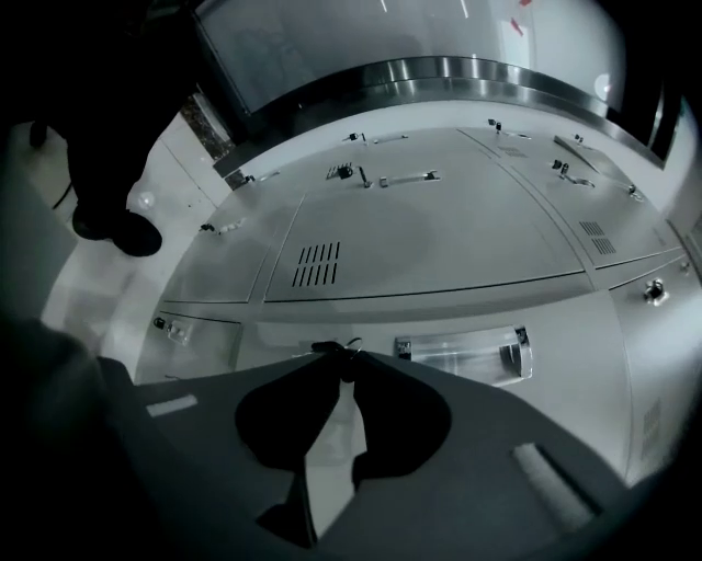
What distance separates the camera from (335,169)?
37.0 centimetres

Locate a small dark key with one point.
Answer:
[347, 346]

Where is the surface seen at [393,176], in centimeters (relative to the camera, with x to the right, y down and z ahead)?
(8.1, -19.5, 28.5)

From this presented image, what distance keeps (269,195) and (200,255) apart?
10.22 inches

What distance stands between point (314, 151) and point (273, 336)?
24.10 inches

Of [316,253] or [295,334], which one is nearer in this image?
[295,334]

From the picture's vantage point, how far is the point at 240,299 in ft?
0.752

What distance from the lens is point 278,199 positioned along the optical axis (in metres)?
0.369

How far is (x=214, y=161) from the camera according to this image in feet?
1.704

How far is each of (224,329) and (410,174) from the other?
0.414 meters

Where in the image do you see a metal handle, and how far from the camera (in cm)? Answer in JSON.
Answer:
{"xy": [466, 356], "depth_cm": 12.3}

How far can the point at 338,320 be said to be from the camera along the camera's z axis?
17.8cm

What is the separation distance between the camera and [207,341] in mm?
205

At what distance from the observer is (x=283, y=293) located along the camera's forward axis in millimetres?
214

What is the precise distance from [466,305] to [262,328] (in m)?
0.238

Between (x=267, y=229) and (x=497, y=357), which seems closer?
(x=497, y=357)

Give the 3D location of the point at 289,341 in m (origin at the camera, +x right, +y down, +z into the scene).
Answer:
(-0.071, 0.073, 0.177)

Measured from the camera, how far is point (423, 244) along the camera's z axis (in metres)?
0.193

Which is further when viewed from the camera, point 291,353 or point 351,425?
point 291,353
